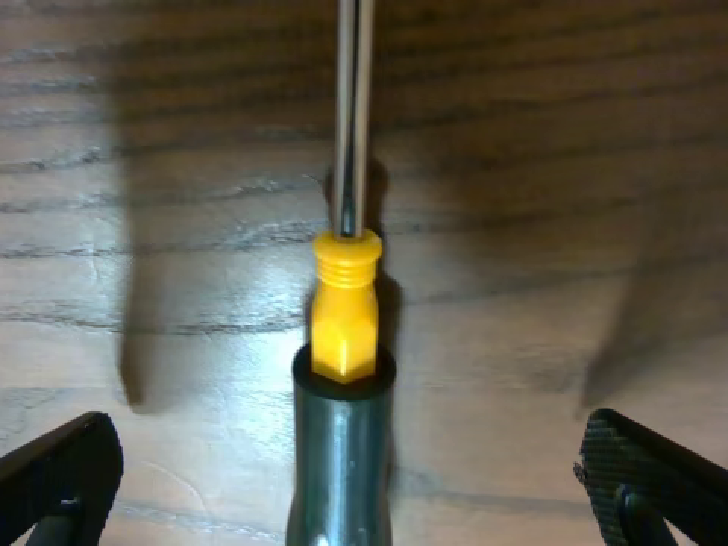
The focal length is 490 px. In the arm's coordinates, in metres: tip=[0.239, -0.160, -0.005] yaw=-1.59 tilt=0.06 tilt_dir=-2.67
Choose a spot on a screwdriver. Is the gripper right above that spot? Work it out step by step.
Screwdriver: pixel (343, 369)
Spot straight below the gripper: (340, 451)
Offset right in the picture ≈ 0.001 m
Offset up in the picture ≈ 0.023 m
Picture right, in the arm's axes = (cos(yaw), sin(yaw)) = (cos(-1.59), sin(-1.59)) = (-0.019, -1.000)
Picture up, in the arm's axes = (-sin(yaw), cos(yaw)) = (1.000, -0.019)
Move = offset right · picture right + offset up · picture up = 0.001 · (-0.019, -1.000) + 0.023 · (1.000, -0.019) = (0.023, -0.001) m
Target = tip + move = (0.239, -0.160) + (0.023, -0.001) = (0.262, -0.161) m
Length of the move = √(0.023² + (-0.001)²) = 0.023 m
Lined up (within 0.02 m)? 0.023 ≥ 0.02, so no
